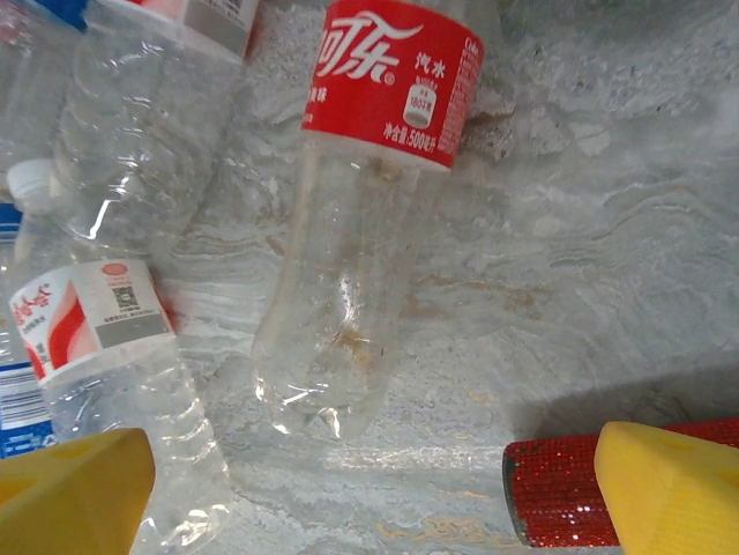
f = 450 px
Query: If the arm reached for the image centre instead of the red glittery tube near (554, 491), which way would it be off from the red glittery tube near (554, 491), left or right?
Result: Left
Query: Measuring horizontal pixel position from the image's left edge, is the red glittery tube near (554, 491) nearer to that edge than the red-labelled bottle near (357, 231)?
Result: No
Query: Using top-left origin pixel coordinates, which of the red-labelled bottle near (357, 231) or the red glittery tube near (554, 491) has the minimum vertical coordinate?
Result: The red-labelled bottle
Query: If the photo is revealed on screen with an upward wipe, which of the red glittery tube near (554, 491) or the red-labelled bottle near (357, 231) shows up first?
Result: The red glittery tube
